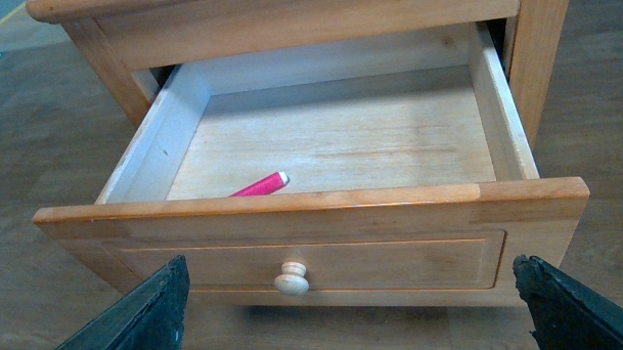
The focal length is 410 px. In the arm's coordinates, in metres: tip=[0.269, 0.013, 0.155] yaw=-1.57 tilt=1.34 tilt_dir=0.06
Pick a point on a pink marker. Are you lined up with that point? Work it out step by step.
Pink marker: pixel (260, 185)
Going straight down, the gripper lands: below the picture
Error right in the picture ≈ -0.108 m
Error up in the picture ≈ 0.229 m
Picture right, in the arm's axes = (cos(yaw), sin(yaw)) = (cos(-1.57), sin(-1.57)) = (0.001, -1.000)
Picture up, in the arm's axes = (-sin(yaw), cos(yaw)) = (1.000, 0.001)
Move = error right * picture right + error up * picture up = -0.108 * (0.001, -1.000) + 0.229 * (1.000, 0.001) = (0.229, 0.108) m
New position = tip + move = (0.269, 0.013) + (0.229, 0.108) = (0.498, 0.121) m
Length of the move = sqrt(0.229^2 + 0.108^2) = 0.253 m
Lined up (within 0.02 m)? 0.253 >= 0.02, so no
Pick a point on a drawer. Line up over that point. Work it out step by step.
Drawer: pixel (324, 232)
Going straight down, the gripper lands: below the picture
Error right in the picture ≈ -0.031 m
Error up in the picture ≈ 0.110 m
Picture right, in the arm's axes = (cos(yaw), sin(yaw)) = (cos(-1.57), sin(-1.57)) = (0.001, -1.000)
Picture up, in the arm's axes = (-sin(yaw), cos(yaw)) = (1.000, 0.001)
Move = error right * picture right + error up * picture up = -0.031 * (0.001, -1.000) + 0.110 * (1.000, 0.001) = (0.110, 0.031) m
New position = tip + move = (0.269, 0.013) + (0.110, 0.031) = (0.379, 0.044) m
Length of the move = sqrt(0.110^2 + 0.031^2) = 0.114 m
Lined up before the move (within 0.02 m)? 0.114 >= 0.02, so no
